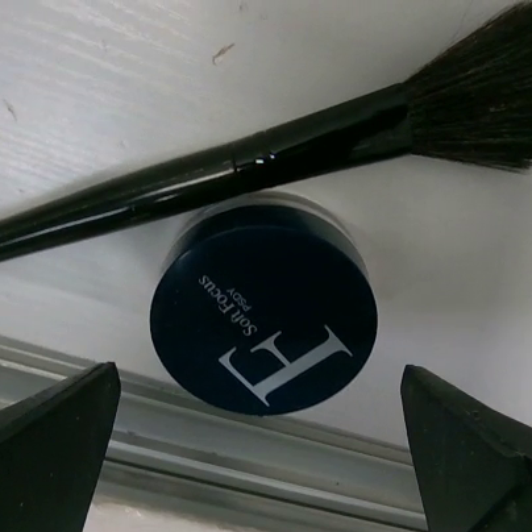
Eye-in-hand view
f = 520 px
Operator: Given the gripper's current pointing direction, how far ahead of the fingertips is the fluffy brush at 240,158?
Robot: 37 mm
